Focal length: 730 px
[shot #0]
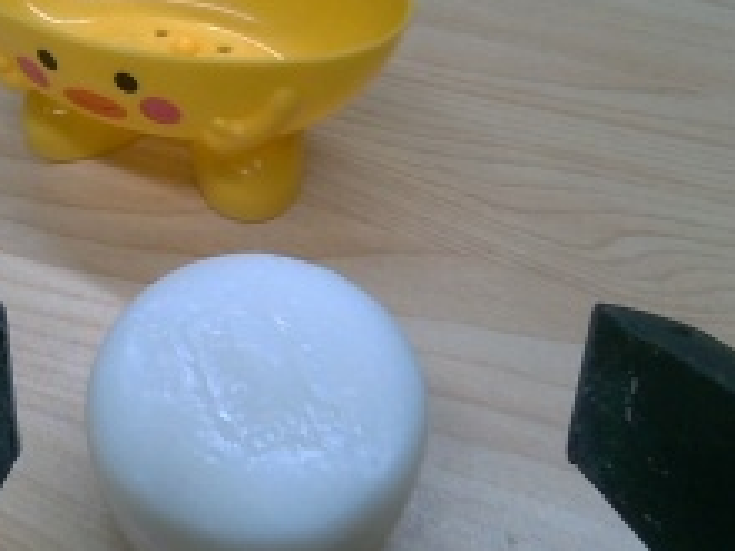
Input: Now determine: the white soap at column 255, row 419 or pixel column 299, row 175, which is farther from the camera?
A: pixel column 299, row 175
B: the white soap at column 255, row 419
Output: A
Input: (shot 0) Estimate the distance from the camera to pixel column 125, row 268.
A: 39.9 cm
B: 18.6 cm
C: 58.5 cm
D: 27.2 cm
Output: B
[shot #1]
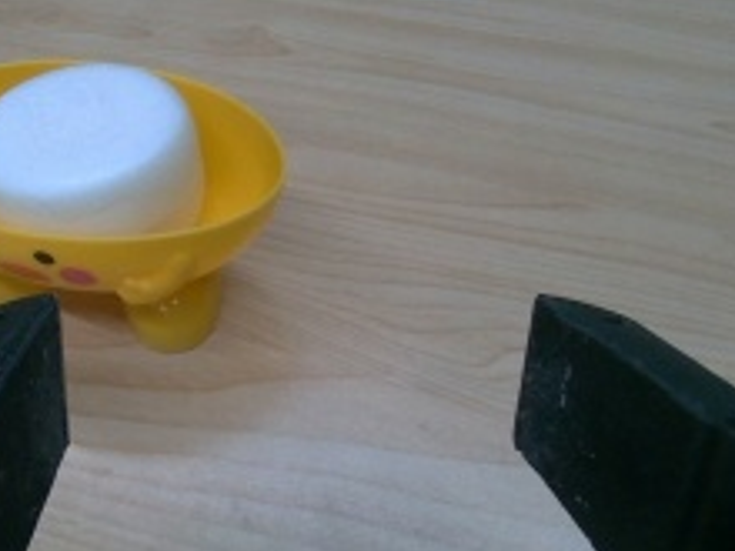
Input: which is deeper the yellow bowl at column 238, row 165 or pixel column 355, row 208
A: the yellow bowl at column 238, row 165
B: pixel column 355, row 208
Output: B
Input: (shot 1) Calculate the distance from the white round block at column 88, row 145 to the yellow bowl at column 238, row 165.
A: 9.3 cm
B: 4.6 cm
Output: B
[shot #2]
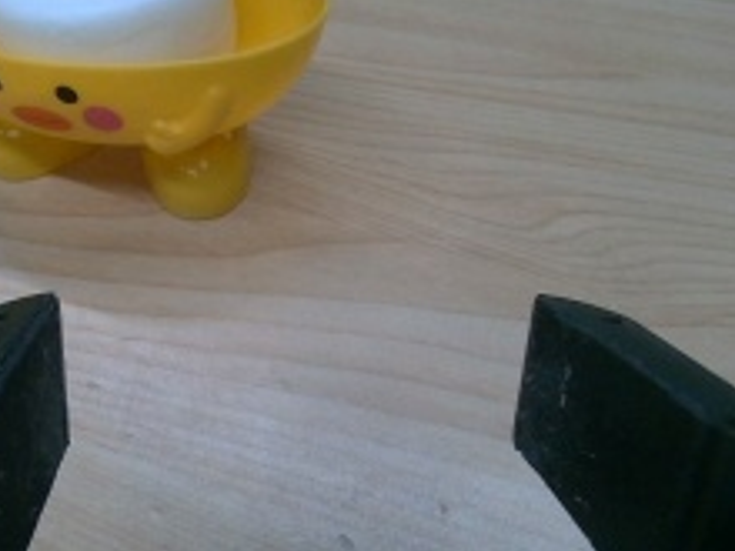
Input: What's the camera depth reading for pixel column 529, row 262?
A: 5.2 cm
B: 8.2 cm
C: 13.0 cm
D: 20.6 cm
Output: D
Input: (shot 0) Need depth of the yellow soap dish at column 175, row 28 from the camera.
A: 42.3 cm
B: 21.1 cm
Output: B
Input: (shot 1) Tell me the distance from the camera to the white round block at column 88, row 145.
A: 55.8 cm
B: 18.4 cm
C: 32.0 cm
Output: B
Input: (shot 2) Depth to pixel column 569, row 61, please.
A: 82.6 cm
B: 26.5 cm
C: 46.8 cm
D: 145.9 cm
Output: B
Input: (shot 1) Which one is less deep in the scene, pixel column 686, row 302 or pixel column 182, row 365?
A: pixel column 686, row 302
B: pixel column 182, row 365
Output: B
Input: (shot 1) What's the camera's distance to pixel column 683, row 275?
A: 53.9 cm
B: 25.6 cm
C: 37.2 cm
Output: B
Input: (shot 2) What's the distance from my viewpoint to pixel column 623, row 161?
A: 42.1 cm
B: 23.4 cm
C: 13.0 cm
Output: B
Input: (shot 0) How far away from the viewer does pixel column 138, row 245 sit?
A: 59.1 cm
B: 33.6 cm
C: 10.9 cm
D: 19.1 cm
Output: D
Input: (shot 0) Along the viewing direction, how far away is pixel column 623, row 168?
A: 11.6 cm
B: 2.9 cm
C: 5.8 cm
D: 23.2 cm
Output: D
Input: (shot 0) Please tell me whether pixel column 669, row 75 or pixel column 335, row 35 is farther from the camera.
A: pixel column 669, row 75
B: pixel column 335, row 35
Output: A
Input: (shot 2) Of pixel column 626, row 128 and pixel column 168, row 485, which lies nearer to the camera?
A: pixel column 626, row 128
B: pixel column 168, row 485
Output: B
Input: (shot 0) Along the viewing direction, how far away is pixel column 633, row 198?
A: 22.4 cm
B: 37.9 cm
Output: A
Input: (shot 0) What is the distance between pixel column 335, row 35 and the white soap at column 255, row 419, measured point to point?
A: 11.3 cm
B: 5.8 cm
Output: A
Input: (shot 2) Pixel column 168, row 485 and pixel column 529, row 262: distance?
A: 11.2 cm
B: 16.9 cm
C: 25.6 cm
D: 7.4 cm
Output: A
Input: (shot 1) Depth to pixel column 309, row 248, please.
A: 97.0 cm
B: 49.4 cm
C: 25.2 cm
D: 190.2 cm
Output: C
